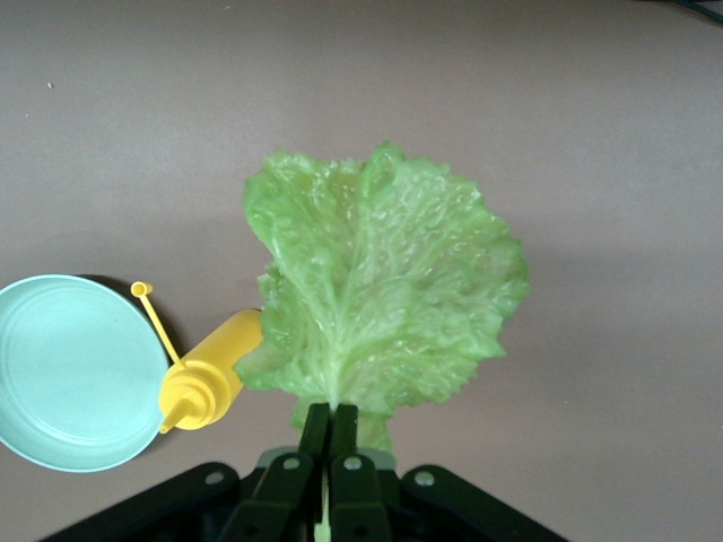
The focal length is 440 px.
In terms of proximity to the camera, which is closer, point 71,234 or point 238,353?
point 238,353

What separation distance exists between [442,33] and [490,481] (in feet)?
1.415

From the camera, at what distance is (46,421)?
43.9 cm

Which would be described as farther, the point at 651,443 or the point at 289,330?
the point at 651,443

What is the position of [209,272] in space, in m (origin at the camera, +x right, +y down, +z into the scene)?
(-0.148, 0.000, 0.417)

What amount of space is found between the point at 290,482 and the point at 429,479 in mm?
35

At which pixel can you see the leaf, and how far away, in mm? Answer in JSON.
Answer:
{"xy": [377, 288], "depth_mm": 159}

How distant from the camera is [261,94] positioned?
390mm

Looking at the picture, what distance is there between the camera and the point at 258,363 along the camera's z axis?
0.560 ft

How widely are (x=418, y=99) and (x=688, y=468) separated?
449 millimetres

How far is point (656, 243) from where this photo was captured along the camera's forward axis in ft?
1.312

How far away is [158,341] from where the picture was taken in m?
0.399

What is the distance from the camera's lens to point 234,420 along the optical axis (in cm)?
44.2

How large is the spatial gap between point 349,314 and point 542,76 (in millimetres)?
333

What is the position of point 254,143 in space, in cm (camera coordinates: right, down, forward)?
(-10.0, -11.7, 39.6)

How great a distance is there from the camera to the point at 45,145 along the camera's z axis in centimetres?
40.3

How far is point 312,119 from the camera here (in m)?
0.391
